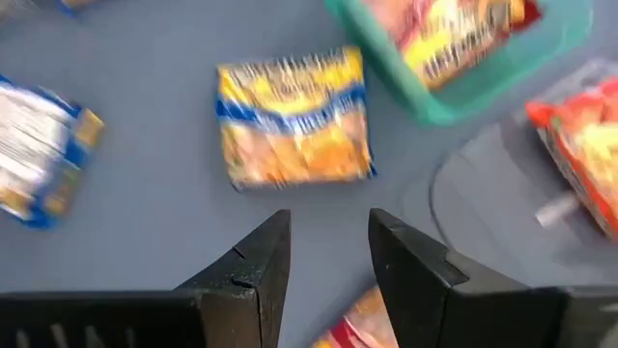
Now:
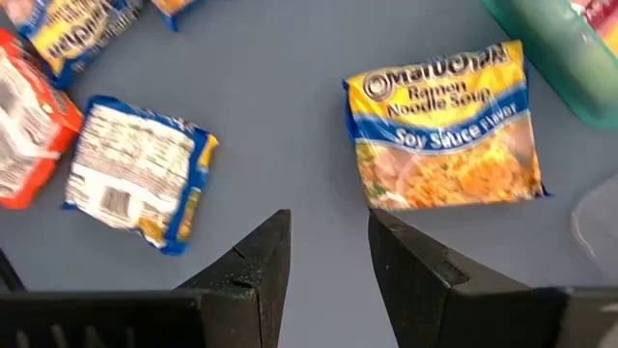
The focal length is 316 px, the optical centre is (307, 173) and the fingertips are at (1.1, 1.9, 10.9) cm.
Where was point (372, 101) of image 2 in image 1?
[238, 88]
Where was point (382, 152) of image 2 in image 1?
[244, 132]
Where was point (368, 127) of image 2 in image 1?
[233, 110]
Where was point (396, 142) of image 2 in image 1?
[256, 125]
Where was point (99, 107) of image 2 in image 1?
out of view
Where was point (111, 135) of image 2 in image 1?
out of view
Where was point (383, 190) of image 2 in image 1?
[242, 166]
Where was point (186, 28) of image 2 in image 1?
[84, 21]
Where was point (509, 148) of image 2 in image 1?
[346, 133]
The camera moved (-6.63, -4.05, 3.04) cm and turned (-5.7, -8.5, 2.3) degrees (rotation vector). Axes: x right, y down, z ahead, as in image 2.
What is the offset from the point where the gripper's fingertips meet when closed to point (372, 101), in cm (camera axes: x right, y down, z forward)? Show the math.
Same point in image 1: (238, 88)
Lens distortion: small
With the camera's turn undone = (238, 88) rotated by (5.7, 8.5, -2.3) degrees = (281, 57)
Parallax in x = 281 - 372 = -91 px
Pixels from centre = 281 - 307 = -26 px
Depth = (focal length * move right - pixels from centre * move ahead) / parallax = (316 * (-6.63) - (-26) * 3.04) / (-91) = (-2095.08 - (-79.04)) / (-91) = -2016.04 / (-91) = 22.2 cm
Right of the camera = (x - centre x) * depth / focal length = (372 - 307) * 22.2 / 316 = 4.6 cm
Down from the camera = (y - centre y) * depth / focal length = (101 - 173) * 22.2 / 316 = -5.1 cm
Offset = (right, down, depth) - fingertips = (4.6, -5.1, 22.2) - (1.1, 1.9, 10.9) = (3.5, -7.0, 11.3) cm
Is that point where the fingertips would close? no
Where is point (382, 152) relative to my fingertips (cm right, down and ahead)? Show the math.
Same point in image 1: (244, 132)
Lens distortion: small
With the camera's turn undone = (244, 132) rotated by (5.7, 8.5, -2.3) degrees = (289, 102)
Parallax in x = 289 - 382 = -93 px
Pixels from centre = 289 - 307 = -18 px
Depth = (focal length * move right - pixels from centre * move ahead) / parallax = (316 * (-6.63) - (-18) * 3.04) / (-93) = (-2095.08 - (-54.72)) / (-93) = -2040.36 / (-93) = 21.9 cm
Right of the camera = (x - centre x) * depth / focal length = (382 - 307) * 21.9 / 316 = 5.2 cm
Down from the camera = (y - centre y) * depth / focal length = (152 - 173) * 21.9 / 316 = -1.5 cm
Offset = (right, down, depth) - fingertips = (5.2, -1.5, 21.9) - (1.1, 1.9, 10.9) = (4.1, -3.4, 11.0) cm
Is that point where the fingertips would close? no
